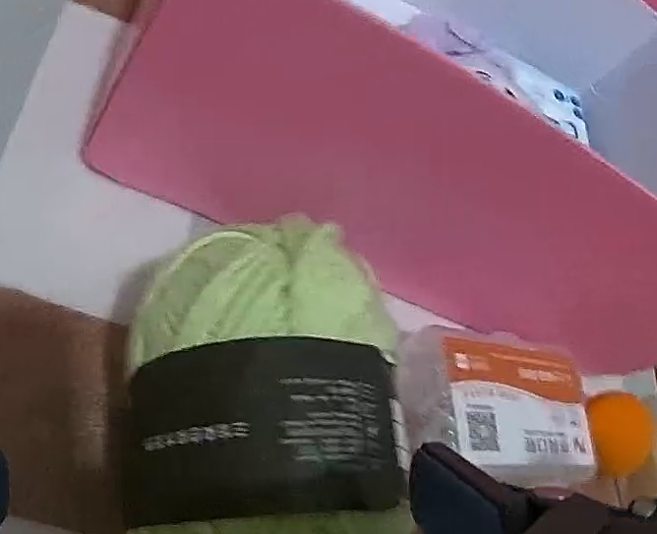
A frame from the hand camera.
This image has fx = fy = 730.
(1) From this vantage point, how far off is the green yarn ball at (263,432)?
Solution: 16.0 cm
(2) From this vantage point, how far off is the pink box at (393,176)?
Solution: 23.6 cm
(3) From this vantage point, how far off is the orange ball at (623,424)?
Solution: 30.1 cm
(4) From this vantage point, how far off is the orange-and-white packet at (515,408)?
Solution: 26.6 cm
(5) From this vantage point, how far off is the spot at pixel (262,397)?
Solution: 16.4 cm
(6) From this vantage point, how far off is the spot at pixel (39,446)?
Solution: 19.4 cm
